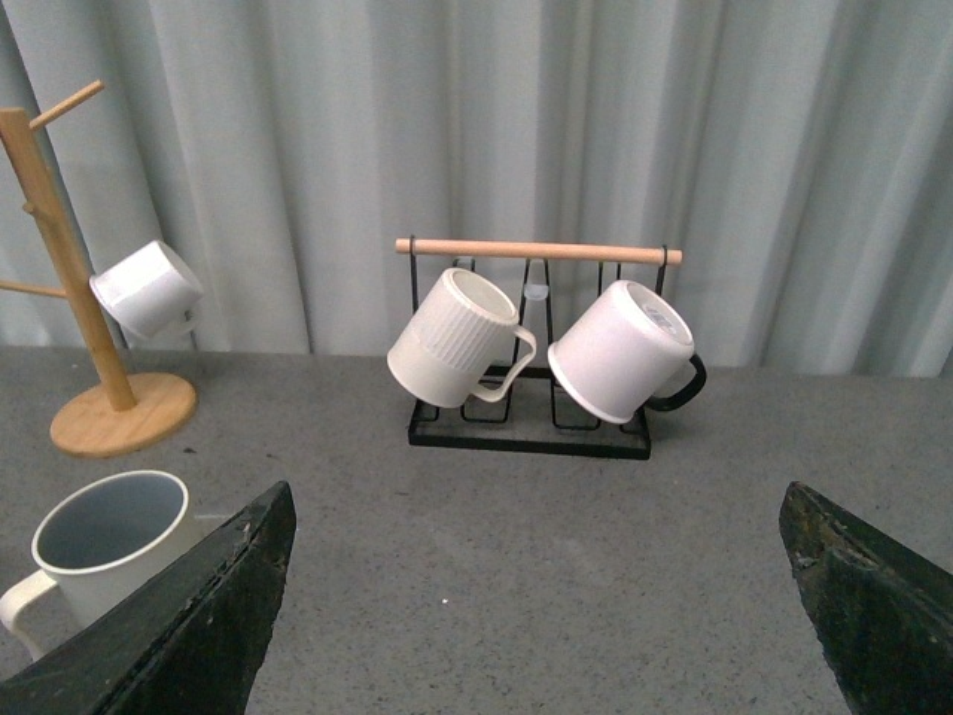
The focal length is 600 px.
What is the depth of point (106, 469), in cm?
52.8
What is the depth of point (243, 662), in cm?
8.2
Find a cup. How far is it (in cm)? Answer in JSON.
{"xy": [465, 321], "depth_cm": 47.0}
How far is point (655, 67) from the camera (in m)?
0.535
